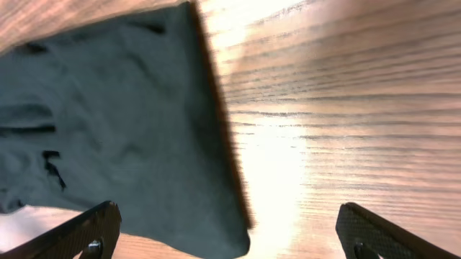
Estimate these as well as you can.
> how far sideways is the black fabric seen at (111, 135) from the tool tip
Left by 92 mm.
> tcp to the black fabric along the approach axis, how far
90 mm.
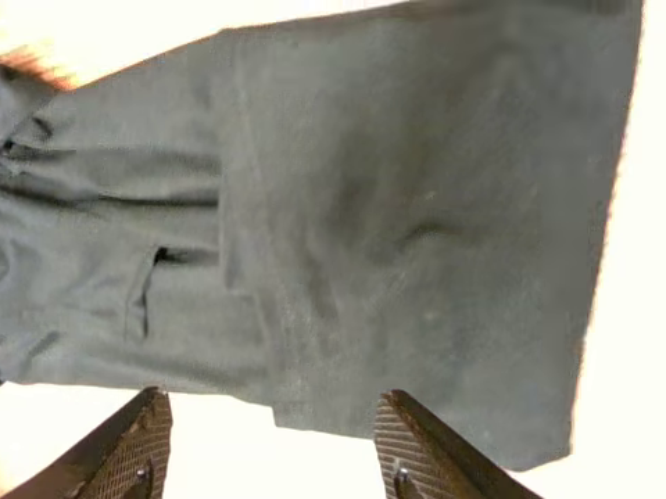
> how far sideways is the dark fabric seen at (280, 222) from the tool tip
Right by 4 mm.
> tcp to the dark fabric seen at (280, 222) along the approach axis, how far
151 mm.
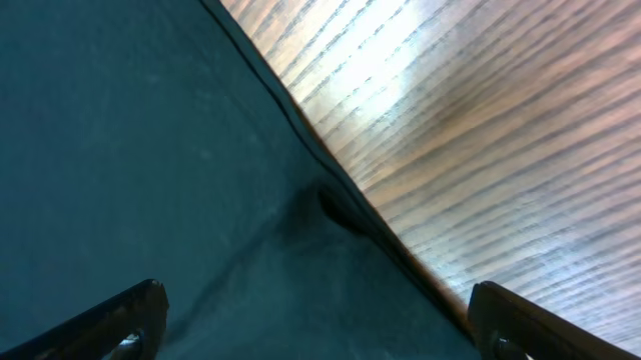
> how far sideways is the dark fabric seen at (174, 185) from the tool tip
Left by 86 mm.
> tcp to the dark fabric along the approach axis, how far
103 mm.
